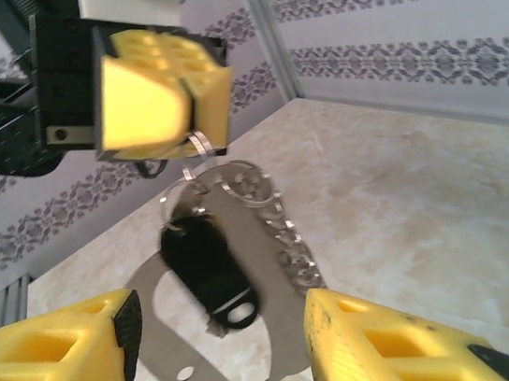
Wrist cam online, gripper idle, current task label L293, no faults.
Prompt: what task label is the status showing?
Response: L293

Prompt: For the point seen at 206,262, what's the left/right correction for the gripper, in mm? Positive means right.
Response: -5

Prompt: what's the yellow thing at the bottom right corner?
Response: a gripper finger

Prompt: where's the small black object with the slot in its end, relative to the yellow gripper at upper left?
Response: It's hanging below the yellow gripper at upper left.

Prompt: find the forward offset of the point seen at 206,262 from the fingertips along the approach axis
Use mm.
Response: 34

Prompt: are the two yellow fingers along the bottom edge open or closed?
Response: open

